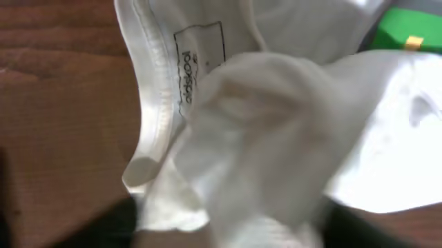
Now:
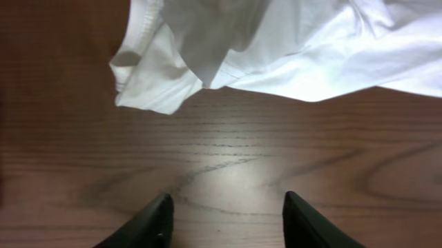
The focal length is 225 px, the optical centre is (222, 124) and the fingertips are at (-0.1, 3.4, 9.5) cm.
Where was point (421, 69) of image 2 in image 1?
out of view
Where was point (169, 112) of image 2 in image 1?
[193, 227]
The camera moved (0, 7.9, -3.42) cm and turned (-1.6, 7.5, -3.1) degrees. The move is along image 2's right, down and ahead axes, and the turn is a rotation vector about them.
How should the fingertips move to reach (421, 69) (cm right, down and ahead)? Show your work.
Same point in image 1: out of view, so can't triangulate
Depth ≈ 17.8 cm
Right of the camera ≈ 16.0 cm
Down from the camera ≈ -4.5 cm
From the fingertips = (right, down, depth) - fingertips = (16.0, -4.5, 17.8) - (-0.1, 3.4, 9.5) = (16.1, -7.9, 8.3) cm
Is that point where the fingertips would close? no
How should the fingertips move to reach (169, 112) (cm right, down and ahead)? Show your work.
Same point in image 1: (193, 227)
Lens distortion: small
Without the rotation = (193, 227) rotated by (1.6, -7.5, 3.1) degrees = (157, 220)
Shift in y = 220 - 112 = 108 px
Pixels from centre = 220 - 124 = 96 px
Depth = (focal length × move down - pixels from centre × move ahead) / shift = (225 × 7.9 - 96 × (-3.42)) / 108 = (1777.5 - (-328.32)) / 108 = 2105.82 / 108 = 19.5 cm
Right of the camera = (x - centre x) × depth / focal length = (169 - 222) × 19.5 / 225 = -4.6 cm
Down from the camera = (y - centre y) × depth / focal length = (112 - 124) × 19.5 / 225 = -1.0 cm
From the fingertips = (right, down, depth) - fingertips = (-4.6, -1.0, 19.5) - (-0.1, 3.4, 9.5) = (-4.5, -4.4, 10.0) cm
Is that point where the fingertips would close? no
